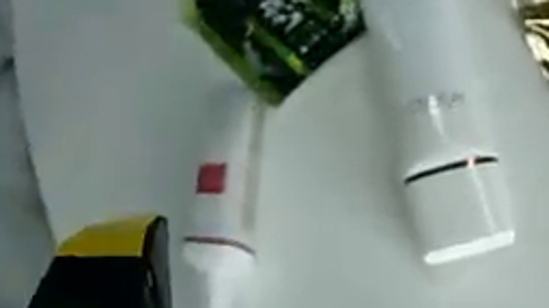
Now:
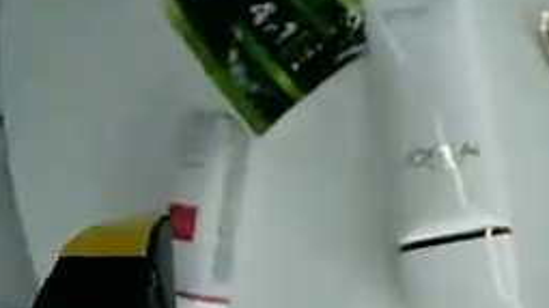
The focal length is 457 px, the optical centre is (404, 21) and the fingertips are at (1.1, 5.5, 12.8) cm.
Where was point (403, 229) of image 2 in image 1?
[406, 165]
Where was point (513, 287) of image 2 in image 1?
[505, 209]
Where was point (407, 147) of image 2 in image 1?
[405, 99]
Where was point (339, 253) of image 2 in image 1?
[350, 197]
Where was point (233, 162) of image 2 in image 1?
[255, 127]
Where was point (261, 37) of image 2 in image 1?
[271, 28]
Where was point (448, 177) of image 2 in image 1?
[440, 119]
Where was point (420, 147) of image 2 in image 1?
[416, 97]
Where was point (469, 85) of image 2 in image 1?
[454, 50]
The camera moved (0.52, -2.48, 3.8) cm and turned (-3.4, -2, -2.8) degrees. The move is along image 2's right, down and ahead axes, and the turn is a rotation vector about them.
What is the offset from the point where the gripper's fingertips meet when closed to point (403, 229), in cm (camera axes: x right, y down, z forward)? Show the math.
In image 1: (406, 165)
Lens distortion: too large to triangulate
Estimated depth ≈ 15.2 cm
Right of the camera ≈ 0.0 cm
Down from the camera ≈ 7.4 cm
From the fingertips = (right, down, depth) - fingertips = (0.0, 7.4, 15.2) - (1.1, 5.5, 12.8) = (-1.1, 1.9, 2.4) cm
Between the fingers? no
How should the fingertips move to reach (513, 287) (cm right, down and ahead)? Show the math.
In image 1: (505, 209)
Lens distortion: too large to triangulate
Estimated depth ≈ 13.3 cm
Right of the camera ≈ 3.7 cm
Down from the camera ≈ 9.0 cm
From the fingertips = (right, down, depth) - fingertips = (3.7, 9.0, 13.3) - (1.1, 5.5, 12.8) = (2.6, 3.5, 0.5) cm
Between the fingers? no
